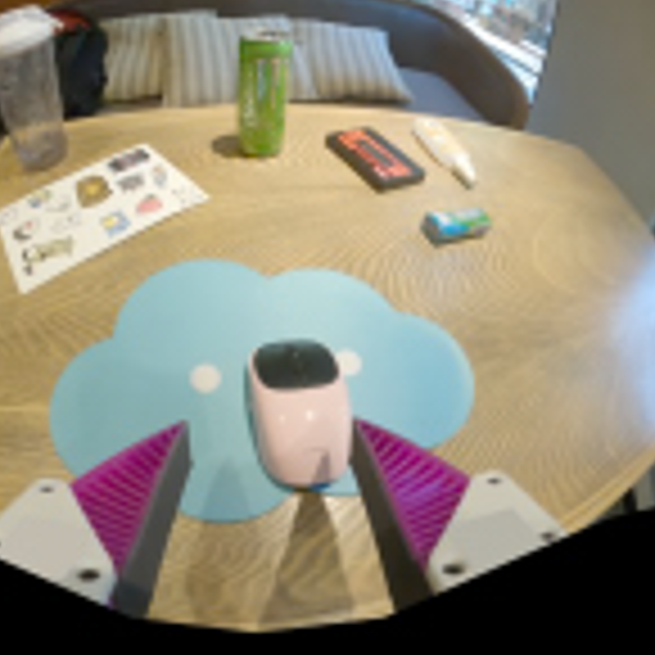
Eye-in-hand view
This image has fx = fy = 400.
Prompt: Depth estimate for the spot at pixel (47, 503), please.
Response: 7.9 cm

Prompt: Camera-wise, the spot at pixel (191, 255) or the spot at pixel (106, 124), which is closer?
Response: the spot at pixel (191, 255)

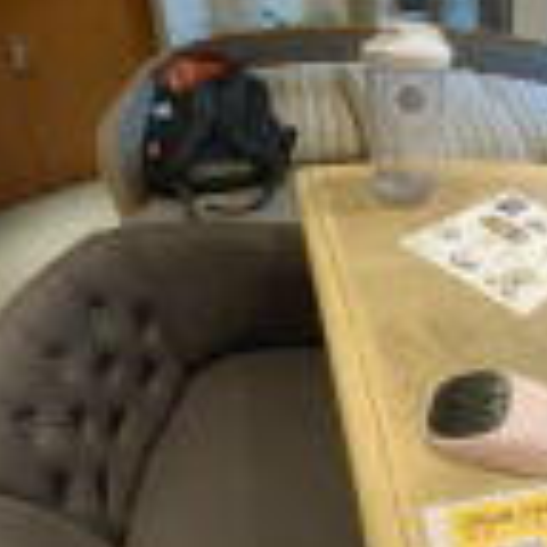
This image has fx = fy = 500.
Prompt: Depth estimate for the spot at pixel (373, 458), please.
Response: 29.6 cm

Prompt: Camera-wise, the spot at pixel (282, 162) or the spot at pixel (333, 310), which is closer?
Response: the spot at pixel (333, 310)

